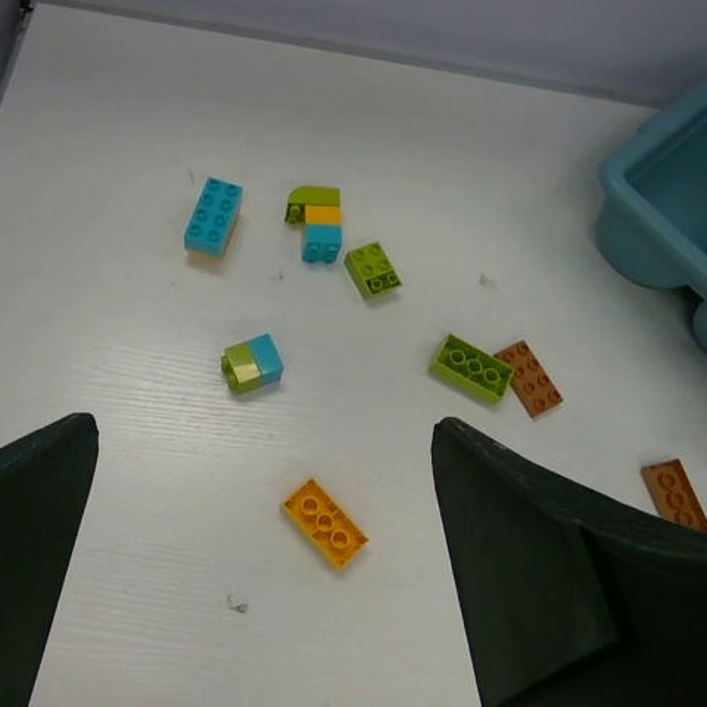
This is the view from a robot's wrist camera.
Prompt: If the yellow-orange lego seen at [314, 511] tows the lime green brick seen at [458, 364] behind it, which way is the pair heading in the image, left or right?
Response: left

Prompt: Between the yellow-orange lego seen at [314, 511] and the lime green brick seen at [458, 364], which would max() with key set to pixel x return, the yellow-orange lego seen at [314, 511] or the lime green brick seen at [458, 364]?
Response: the lime green brick

